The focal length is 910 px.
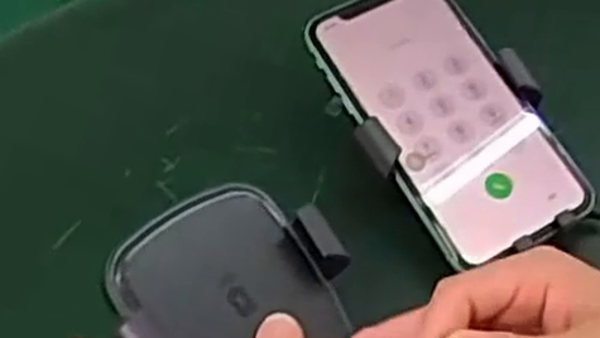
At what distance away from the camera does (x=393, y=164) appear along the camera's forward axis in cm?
40.5

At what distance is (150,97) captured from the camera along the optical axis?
486 millimetres

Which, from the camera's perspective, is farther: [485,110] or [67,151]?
[67,151]

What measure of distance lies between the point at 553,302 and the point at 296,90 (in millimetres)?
228

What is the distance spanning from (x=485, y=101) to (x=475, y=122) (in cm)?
1.2

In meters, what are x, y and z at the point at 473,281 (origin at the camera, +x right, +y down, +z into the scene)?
(0.061, 0.040, 0.321)

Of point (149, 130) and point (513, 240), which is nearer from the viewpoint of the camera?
point (513, 240)

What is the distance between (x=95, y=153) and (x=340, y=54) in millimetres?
133

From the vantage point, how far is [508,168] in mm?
403

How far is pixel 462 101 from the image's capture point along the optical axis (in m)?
0.42

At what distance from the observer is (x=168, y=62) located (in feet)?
1.63

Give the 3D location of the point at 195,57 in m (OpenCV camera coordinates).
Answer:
(-0.055, -0.060, 0.501)

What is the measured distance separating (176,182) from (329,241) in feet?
0.41

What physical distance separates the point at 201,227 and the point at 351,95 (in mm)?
90

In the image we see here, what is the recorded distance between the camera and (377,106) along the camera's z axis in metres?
0.41

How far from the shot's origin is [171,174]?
17.77 inches

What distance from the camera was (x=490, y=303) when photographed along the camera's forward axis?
321mm

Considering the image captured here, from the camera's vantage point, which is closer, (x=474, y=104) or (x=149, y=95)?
(x=474, y=104)

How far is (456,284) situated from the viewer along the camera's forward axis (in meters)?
0.32

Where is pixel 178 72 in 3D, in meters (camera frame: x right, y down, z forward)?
(-0.063, -0.051, 0.495)

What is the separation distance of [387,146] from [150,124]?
0.14 metres
